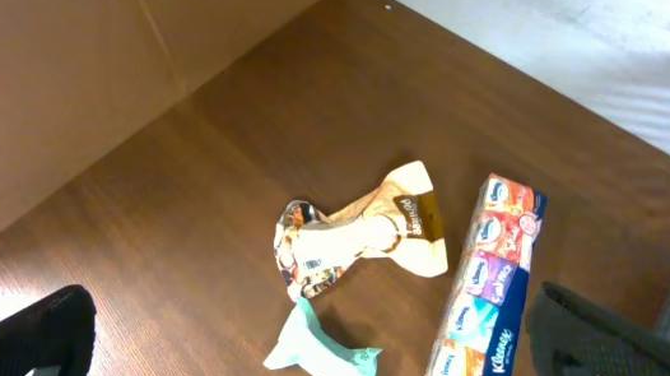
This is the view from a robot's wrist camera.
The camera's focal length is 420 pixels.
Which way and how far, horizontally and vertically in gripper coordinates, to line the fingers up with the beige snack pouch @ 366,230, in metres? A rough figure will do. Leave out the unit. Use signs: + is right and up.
(0.05, -0.23)
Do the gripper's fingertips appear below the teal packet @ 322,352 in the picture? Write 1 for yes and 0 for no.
0
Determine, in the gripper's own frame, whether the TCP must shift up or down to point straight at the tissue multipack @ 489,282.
down
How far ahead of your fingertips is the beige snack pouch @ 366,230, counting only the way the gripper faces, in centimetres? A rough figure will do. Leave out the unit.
36
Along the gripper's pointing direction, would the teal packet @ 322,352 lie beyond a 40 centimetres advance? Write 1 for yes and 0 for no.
0
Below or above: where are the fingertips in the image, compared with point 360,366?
above
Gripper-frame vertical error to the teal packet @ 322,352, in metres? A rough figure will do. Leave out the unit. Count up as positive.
-0.30
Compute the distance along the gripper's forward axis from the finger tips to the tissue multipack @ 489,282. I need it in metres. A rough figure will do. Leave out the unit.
0.29
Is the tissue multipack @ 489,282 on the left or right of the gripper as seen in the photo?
right
